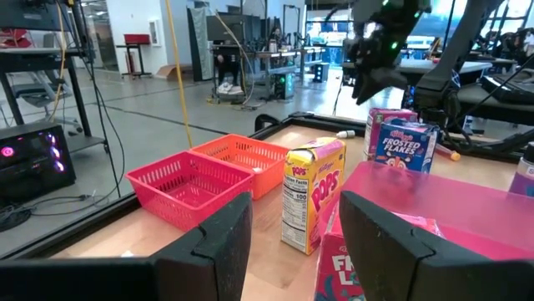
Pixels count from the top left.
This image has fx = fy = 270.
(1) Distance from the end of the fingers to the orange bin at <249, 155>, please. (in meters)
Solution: Close to 0.410 m.
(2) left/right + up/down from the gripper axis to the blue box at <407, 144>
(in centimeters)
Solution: To center the blue box at <407, 144> on the tool axis, the gripper moves 18.9 cm right and 6.5 cm down.
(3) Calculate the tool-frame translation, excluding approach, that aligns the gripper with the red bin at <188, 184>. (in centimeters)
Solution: The in-plane displacement from the gripper axis to the red bin at <188, 184> amounts to 14.7 cm left and 14.7 cm down.
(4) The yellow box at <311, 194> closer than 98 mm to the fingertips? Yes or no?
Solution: no
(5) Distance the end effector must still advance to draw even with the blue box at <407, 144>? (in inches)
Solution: 10.8 in.
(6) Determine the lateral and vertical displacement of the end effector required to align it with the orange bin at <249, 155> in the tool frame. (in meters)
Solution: The sideways and vertical offset from the gripper's axis to the orange bin at <249, 155> is 0.049 m left and 0.124 m down.
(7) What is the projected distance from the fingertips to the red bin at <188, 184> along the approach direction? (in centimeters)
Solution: Around 31.0 cm to go.
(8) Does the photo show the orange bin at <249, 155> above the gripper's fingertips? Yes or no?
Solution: Yes.
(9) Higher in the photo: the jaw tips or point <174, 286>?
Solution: The jaw tips are higher in the photo.
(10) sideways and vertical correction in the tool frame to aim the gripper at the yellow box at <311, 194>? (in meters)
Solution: It's 0.034 m right and 0.084 m down in the gripper's frame.
